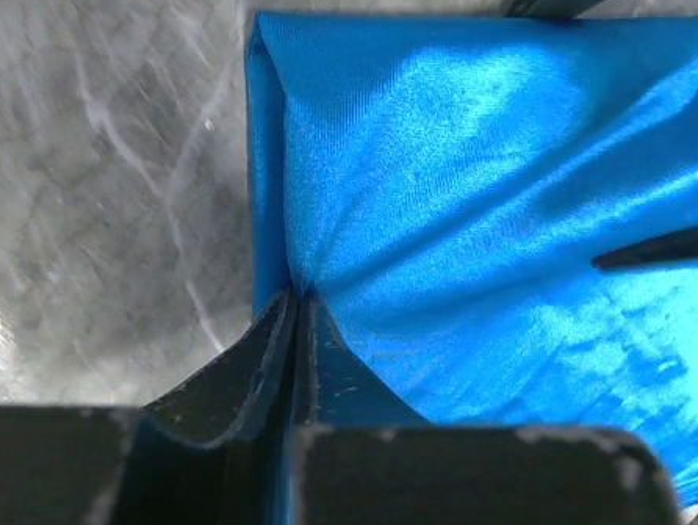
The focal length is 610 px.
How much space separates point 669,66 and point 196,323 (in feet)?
0.497

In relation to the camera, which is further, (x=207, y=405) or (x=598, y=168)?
(x=598, y=168)

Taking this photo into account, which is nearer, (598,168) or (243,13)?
(243,13)

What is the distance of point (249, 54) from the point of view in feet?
0.420

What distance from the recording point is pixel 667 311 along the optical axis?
0.813 feet

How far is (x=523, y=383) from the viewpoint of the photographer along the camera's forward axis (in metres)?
0.223

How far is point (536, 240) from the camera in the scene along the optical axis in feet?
0.606

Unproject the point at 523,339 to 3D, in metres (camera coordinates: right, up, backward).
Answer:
(0.059, -0.026, -0.211)

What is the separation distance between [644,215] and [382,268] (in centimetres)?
9.3

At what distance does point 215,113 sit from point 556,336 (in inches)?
5.80

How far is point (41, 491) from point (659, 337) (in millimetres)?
264

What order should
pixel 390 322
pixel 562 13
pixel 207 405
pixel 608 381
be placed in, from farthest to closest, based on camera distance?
1. pixel 608 381
2. pixel 390 322
3. pixel 562 13
4. pixel 207 405

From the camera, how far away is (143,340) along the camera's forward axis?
0.476 ft

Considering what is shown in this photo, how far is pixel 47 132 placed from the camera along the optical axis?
0.380 feet

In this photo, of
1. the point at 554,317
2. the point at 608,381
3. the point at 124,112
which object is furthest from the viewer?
the point at 608,381

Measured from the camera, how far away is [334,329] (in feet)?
0.385

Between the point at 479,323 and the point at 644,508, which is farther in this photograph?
the point at 479,323

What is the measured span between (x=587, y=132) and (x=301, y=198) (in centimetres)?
8.9

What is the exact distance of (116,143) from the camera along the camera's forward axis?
0.123m

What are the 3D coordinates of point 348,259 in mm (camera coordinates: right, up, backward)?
(0, 1, -159)

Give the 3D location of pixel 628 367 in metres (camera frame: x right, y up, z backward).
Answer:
(0.112, -0.042, -0.252)

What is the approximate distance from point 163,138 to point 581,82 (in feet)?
0.368

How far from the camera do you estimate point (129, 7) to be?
0.113 m
